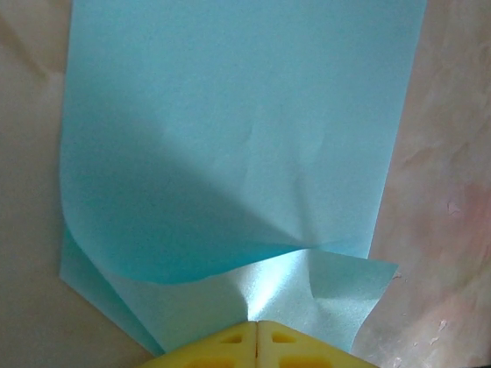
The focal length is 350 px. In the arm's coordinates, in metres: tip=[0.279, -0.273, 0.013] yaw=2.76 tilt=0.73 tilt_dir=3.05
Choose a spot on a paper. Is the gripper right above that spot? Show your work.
Paper: pixel (230, 126)
Where the gripper would land: (251, 335)
Gap right in the picture ≈ -0.007 m
Gap up in the picture ≈ 0.056 m
Picture right, in the arm's axes = (cos(yaw), sin(yaw)) = (cos(2.76), sin(2.76)) = (-0.928, 0.372)
Picture up, in the arm's axes = (-sin(yaw), cos(yaw)) = (-0.372, -0.928)
Move = gap right × picture right + gap up × picture up = -0.007 × (-0.928, 0.372) + 0.056 × (-0.372, -0.928) = (-0.014, -0.055) m
Target = tip + move = (0.279, -0.273) + (-0.014, -0.055) = (0.265, -0.328) m
Distance to move = √((-0.014)² + (-0.055)²) = 0.057 m
Lined up (within 0.02 m)? 0.057 ≥ 0.02, so no
